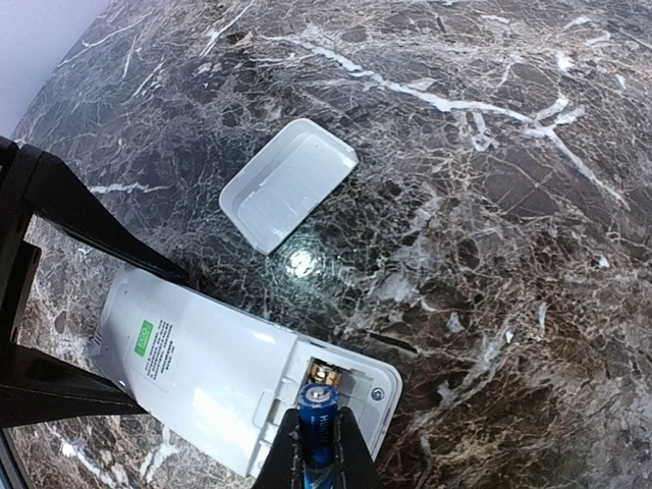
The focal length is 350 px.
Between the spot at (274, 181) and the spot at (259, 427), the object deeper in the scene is the spot at (274, 181).
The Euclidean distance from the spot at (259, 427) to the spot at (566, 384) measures 0.102 m.
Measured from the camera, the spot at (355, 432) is 0.077 m away.
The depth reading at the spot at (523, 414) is 0.090 m.
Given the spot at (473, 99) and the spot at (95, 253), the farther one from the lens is the spot at (95, 253).
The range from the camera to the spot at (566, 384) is 0.087 m.
